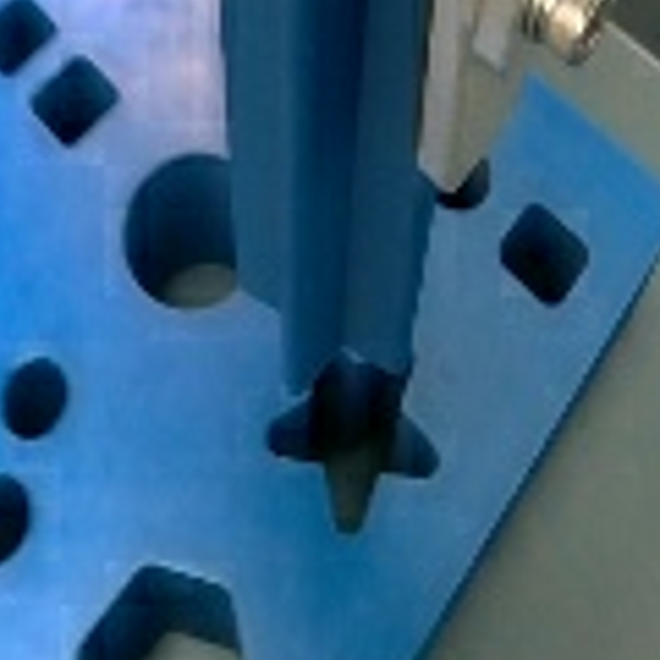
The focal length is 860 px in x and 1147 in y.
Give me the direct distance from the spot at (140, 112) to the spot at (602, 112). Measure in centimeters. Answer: ~18.6 cm
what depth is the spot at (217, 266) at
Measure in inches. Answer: Maybe 12.1 in.
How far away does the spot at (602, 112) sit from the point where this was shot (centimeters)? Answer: 34.4 cm from the camera.
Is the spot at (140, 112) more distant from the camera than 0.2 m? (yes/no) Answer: yes
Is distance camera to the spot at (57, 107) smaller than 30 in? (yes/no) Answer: yes
